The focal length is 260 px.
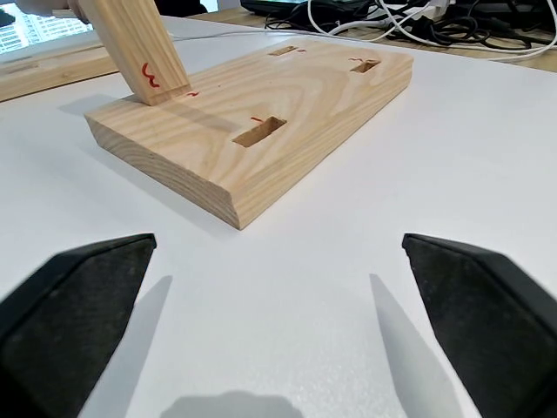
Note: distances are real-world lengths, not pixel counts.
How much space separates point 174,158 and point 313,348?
0.113 m

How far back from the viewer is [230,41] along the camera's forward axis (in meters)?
0.399

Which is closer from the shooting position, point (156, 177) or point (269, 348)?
point (269, 348)

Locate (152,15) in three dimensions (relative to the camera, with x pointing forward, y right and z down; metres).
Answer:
(0.165, -0.079, -0.131)

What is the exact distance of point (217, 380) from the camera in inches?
3.55

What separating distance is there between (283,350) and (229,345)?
2.0 cm

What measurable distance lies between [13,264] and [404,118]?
267 millimetres

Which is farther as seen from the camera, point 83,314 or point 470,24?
point 470,24

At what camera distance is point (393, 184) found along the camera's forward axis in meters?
0.159

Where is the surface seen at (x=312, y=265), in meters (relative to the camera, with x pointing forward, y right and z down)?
(0.121, 0.016, 0.019)

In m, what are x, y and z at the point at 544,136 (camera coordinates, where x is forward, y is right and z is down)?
(0.186, 0.191, -0.063)

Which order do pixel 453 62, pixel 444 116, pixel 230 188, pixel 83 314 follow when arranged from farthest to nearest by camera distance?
pixel 453 62
pixel 444 116
pixel 230 188
pixel 83 314

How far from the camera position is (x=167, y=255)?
12.7 centimetres

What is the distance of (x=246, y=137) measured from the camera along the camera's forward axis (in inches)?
6.16

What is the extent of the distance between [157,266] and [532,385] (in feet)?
0.419

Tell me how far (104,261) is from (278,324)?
0.063 meters

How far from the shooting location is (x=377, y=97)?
0.208 metres

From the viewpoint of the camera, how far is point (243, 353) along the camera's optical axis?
96 mm

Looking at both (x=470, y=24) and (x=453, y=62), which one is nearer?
(x=453, y=62)

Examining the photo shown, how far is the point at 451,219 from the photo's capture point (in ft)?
0.451

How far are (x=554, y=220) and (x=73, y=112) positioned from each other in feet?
1.202

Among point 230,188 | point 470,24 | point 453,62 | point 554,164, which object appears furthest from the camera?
point 470,24

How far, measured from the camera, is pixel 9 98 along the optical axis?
27.3 cm
